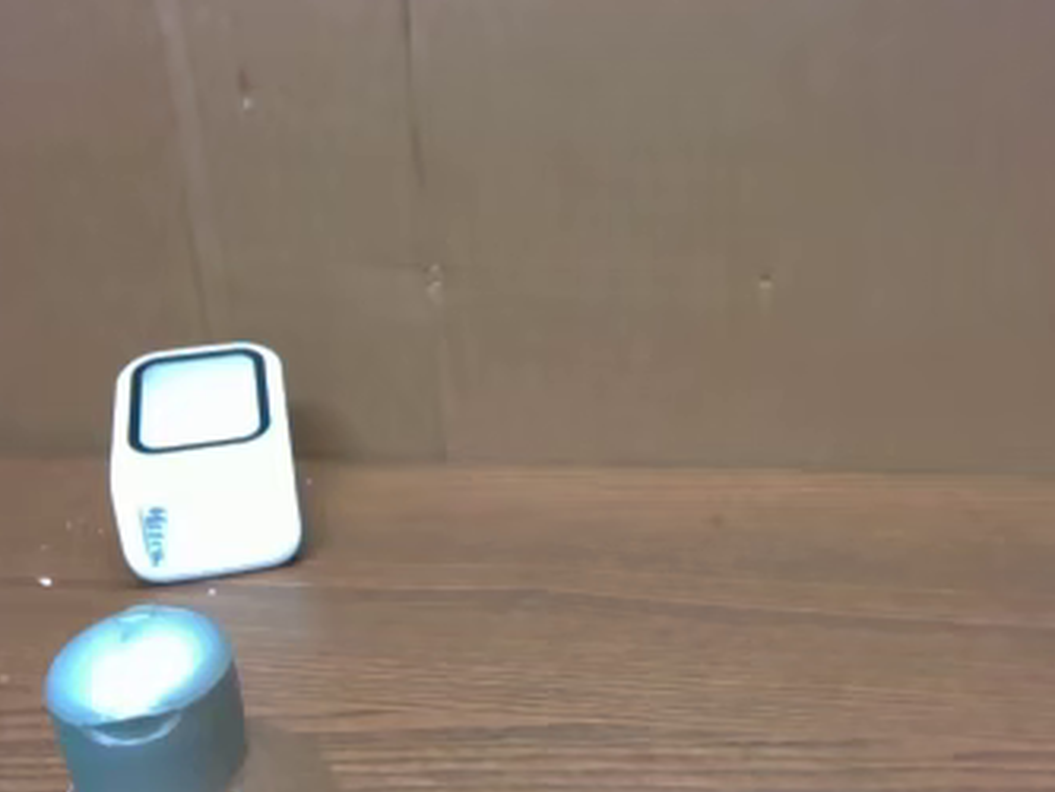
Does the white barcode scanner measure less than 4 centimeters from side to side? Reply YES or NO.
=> NO.
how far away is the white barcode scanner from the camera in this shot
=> Approx. 51.1 centimeters.
